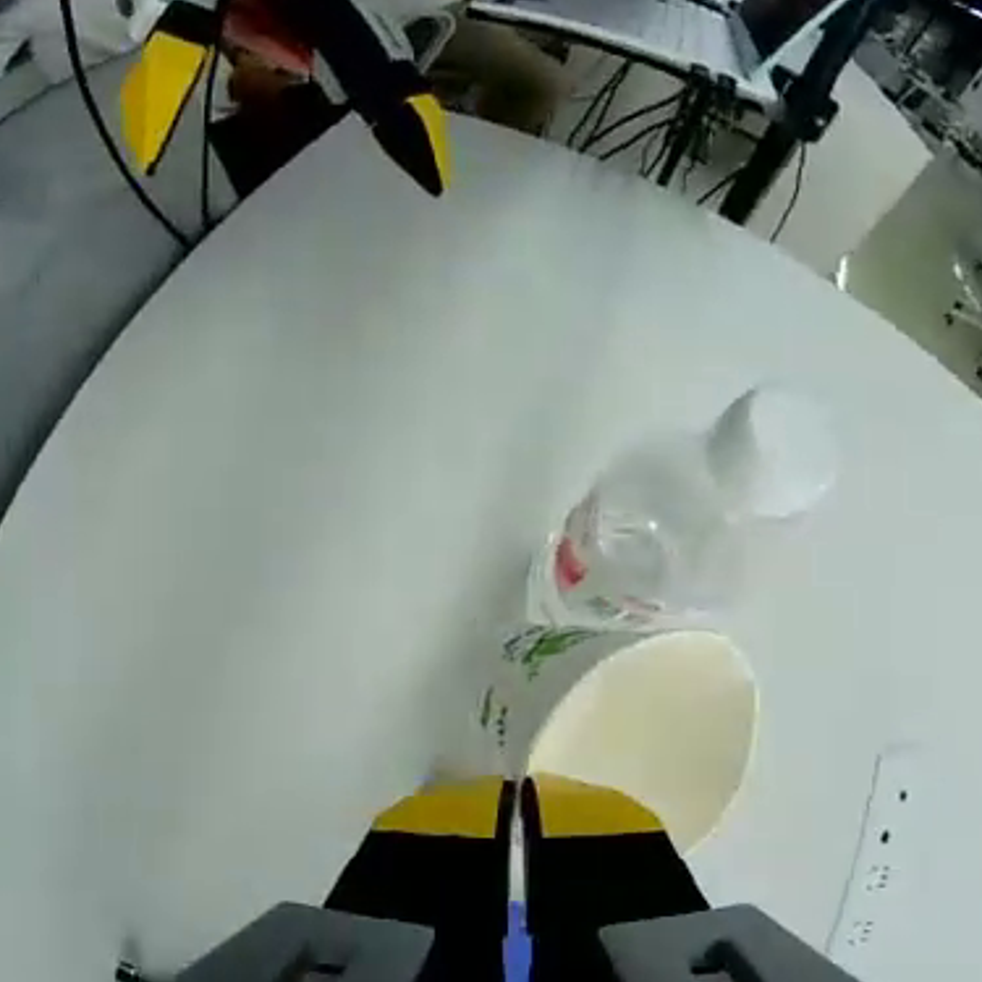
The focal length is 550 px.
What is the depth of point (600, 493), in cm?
18.0
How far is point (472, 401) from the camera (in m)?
0.31
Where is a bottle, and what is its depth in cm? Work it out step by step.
Location: (653, 551)
Opposite edges: (616, 460), (749, 575)
Apparent size = √((749 - 616)² + (575 - 460)²) = 176 px
Real size ≈ 5.6 cm
Depth = focal length · real size / apparent size = 550 · 5.6 / 176 = 17.5 cm
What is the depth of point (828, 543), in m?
0.34
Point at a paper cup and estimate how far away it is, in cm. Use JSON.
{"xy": [637, 713], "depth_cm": 12.6}
